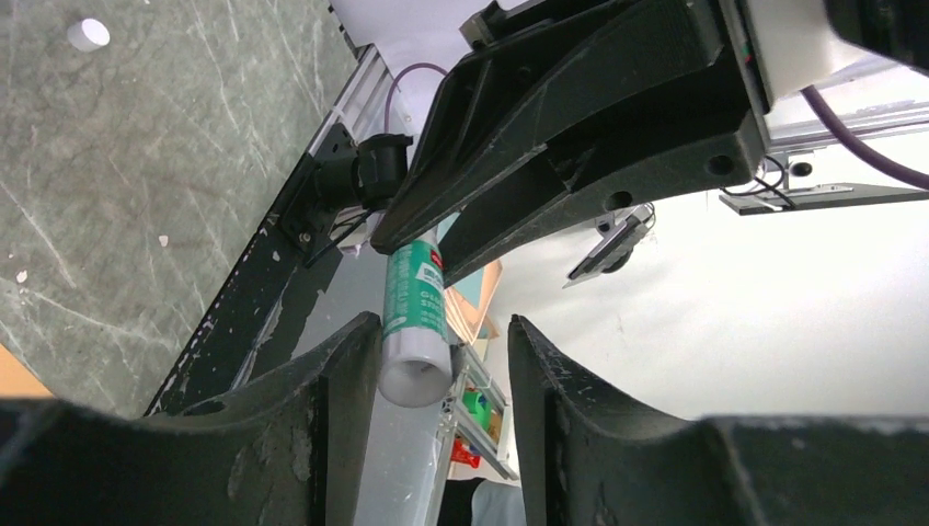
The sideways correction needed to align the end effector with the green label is 0.8 cm to the left.
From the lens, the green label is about 13.7 cm away.
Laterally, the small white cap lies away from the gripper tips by 28.7 cm to the left.
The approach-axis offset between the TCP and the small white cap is 28.4 cm.
